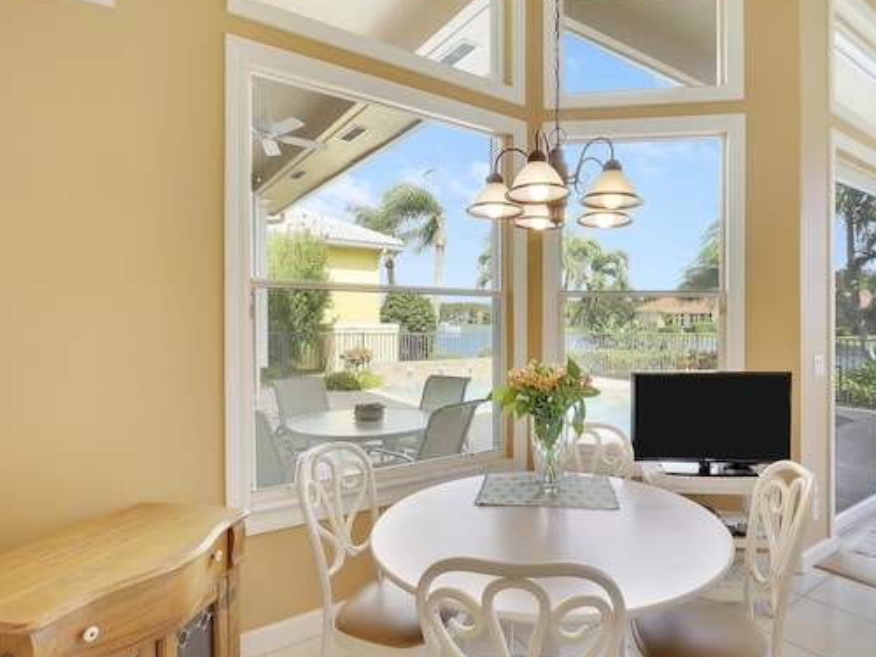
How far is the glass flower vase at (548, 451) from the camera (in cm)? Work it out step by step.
Opposite edges: (550, 421), (554, 496)
True size ≈ 27.7 cm
Size in the image = √((554 - 550)² + (496 - 421)²) = 75 px
Focal length ≈ 540 px
Depth = focal length · true size / size in the image = 540 · 27.7 / 75 = 199.4 cm
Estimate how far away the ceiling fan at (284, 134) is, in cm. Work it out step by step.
Opposite edges: (264, 154), (326, 144)
True size ≈ 27.1 cm
Size in the image = √((326 - 264)² + (154 - 144)²) = 63 px
Depth = focal length · true size / size in the image = 540 · 27.1 / 63 = 232.3 cm
